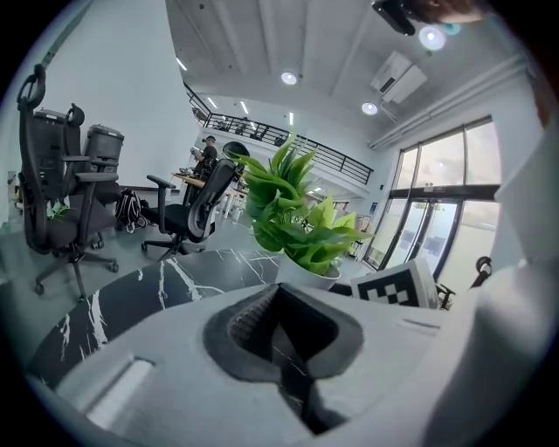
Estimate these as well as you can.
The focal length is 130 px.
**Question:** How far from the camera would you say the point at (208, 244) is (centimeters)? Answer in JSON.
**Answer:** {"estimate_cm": 159.9}

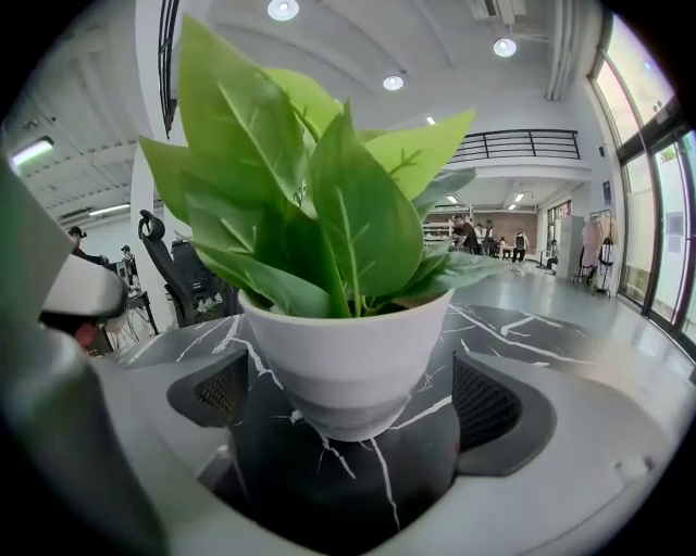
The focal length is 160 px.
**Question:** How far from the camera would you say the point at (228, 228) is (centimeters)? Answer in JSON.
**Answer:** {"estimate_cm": 7.8}

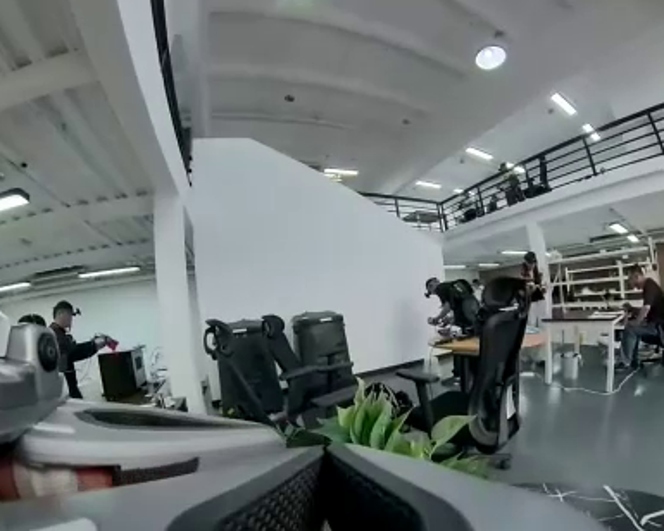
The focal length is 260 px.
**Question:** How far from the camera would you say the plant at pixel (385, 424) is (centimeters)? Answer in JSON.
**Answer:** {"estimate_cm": 31.9}

